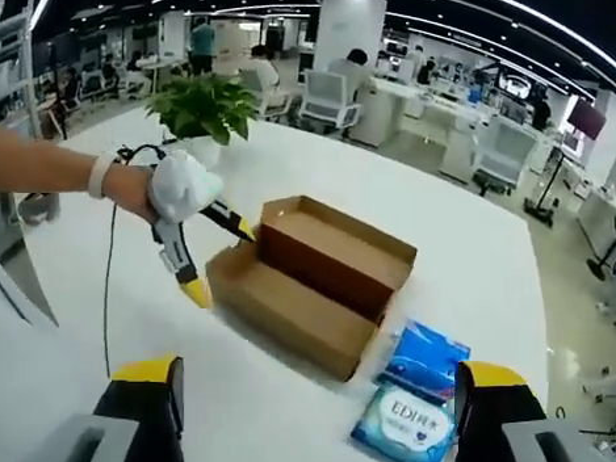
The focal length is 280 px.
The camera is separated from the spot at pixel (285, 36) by 534.1 cm.
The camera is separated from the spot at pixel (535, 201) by 274.3 cm.
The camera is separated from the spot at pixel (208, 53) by 398.6 cm.
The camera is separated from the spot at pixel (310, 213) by 65.9 cm.
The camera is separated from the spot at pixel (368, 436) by 28.9 cm.
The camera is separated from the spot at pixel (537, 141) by 161.6 cm.
